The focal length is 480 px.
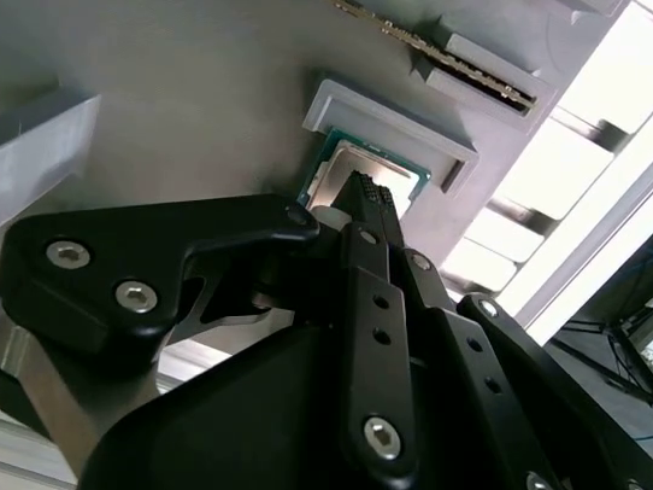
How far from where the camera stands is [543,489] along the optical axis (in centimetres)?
6.5

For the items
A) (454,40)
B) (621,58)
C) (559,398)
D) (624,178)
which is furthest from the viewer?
(624,178)

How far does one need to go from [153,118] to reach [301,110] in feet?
0.172

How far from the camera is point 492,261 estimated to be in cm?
20.0

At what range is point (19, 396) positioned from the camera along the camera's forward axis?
0.265 feet

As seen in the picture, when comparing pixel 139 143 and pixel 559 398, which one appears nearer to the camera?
pixel 559 398

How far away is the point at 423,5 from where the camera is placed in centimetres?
14.4

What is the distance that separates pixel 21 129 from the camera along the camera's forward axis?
13.1cm

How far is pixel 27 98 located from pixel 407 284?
14.7cm

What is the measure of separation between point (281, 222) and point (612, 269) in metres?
0.160

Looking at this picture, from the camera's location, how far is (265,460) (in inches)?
2.47

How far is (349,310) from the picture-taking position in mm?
87

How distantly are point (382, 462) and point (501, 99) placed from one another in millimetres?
112

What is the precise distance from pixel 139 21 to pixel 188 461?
0.141m

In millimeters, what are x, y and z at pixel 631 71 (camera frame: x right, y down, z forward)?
(103, -59, 158)

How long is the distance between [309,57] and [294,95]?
0.014 m

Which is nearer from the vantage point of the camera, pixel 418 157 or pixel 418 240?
pixel 418 157

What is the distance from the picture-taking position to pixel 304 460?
0.212 ft

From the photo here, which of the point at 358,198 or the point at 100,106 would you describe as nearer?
the point at 358,198

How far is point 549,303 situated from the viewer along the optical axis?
0.210 meters

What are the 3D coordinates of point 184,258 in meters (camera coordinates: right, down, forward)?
(-0.026, 0.002, 0.087)

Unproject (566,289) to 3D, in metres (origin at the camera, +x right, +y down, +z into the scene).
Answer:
(0.104, 0.019, 0.205)

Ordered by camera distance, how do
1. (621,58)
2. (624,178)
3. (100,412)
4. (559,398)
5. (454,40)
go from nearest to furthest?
(100,412) < (559,398) < (454,40) < (621,58) < (624,178)
